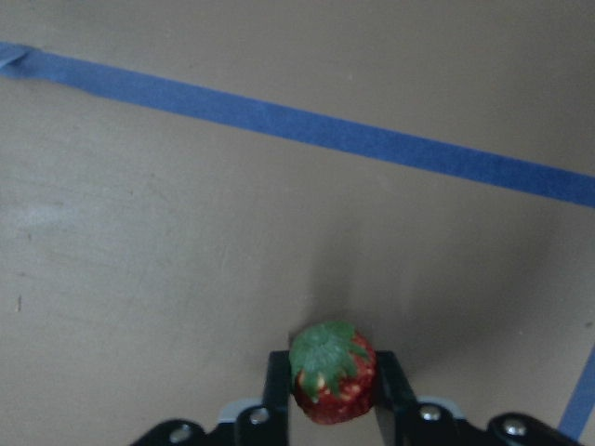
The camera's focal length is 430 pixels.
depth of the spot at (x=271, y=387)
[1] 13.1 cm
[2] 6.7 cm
1

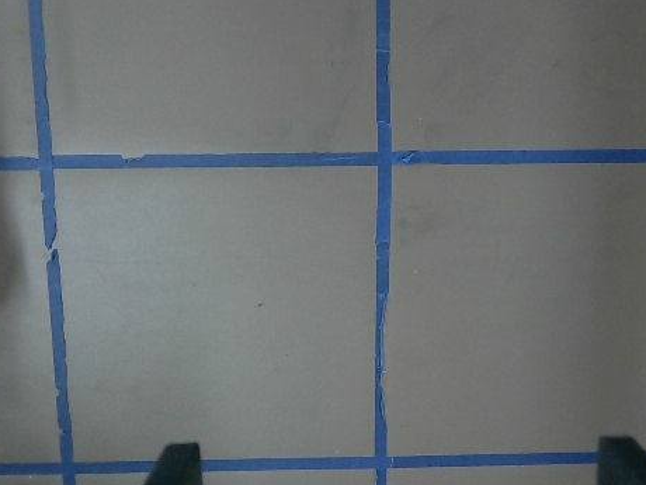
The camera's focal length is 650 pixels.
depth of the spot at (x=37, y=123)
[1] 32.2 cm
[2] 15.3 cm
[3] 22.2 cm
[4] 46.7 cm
4

